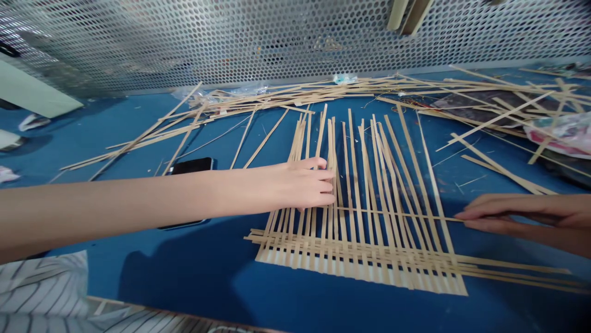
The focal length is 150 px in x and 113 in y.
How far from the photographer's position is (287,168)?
158mm

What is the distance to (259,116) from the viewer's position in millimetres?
345

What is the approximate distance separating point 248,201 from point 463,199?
0.882 ft

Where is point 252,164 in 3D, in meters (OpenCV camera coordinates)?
(-0.081, -0.003, 0.262)

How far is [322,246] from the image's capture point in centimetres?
17.3

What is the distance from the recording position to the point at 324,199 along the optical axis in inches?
6.46

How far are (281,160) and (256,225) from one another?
14.2 centimetres

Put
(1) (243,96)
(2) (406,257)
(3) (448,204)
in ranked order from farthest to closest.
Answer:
1. (1) (243,96)
2. (3) (448,204)
3. (2) (406,257)

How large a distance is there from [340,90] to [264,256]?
1.486 ft

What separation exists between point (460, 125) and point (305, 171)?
315mm

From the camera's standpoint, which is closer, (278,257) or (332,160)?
(278,257)

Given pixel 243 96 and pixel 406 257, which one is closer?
pixel 406 257

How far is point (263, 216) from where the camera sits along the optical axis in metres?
0.209

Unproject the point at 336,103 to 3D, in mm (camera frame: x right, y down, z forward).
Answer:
(89, -191, 331)

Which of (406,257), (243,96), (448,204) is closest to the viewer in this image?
(406,257)

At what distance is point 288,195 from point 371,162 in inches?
6.61

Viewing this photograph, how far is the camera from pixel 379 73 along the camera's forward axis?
1.235ft

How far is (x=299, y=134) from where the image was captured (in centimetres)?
27.5

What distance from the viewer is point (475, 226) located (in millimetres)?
153

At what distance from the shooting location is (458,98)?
283mm

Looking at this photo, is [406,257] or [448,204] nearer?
[406,257]

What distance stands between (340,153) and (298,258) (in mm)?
206

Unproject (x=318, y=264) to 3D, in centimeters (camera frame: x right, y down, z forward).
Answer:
(2.3, 14.8, 16.4)
